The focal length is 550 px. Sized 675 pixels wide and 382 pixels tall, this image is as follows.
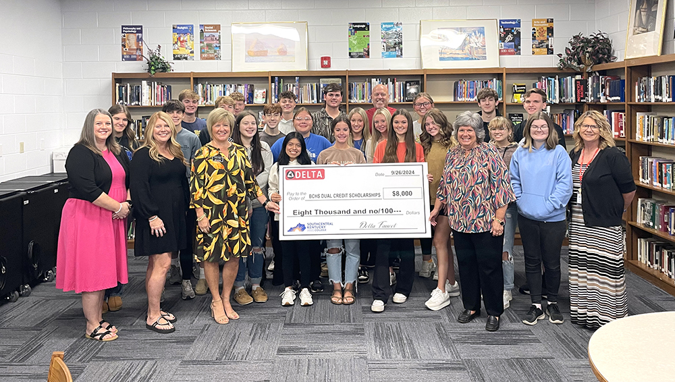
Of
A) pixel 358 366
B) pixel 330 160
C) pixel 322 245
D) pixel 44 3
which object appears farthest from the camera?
pixel 44 3

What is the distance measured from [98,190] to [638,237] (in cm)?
500

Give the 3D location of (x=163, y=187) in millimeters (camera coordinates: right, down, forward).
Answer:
(-1254, -27, 4004)

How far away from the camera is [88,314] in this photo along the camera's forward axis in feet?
12.9

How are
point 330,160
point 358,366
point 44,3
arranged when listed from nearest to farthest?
1. point 358,366
2. point 330,160
3. point 44,3

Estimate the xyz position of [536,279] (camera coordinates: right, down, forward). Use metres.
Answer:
(1.49, 0.67, 4.16)

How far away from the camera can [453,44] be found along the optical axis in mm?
7207

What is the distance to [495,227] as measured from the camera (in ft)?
12.8

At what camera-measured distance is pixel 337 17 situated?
24.0ft

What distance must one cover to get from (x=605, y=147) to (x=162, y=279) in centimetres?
333

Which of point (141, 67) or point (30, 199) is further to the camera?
point (141, 67)

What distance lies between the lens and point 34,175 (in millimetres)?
6371

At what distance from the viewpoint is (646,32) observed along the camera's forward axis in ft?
18.9

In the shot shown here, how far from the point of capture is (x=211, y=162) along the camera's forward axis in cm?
406

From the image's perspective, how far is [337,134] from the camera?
4.52 metres

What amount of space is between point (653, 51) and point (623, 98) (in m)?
0.52

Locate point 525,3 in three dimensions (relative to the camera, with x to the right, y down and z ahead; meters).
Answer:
(2.45, -2.45, 7.25)

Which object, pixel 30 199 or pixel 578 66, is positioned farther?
pixel 578 66

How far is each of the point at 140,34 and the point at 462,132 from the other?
200 inches

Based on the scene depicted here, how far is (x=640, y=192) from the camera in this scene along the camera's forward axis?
18.1ft

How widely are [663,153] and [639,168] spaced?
0.25 metres

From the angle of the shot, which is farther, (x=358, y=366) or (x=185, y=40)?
(x=185, y=40)

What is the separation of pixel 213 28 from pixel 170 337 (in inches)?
183
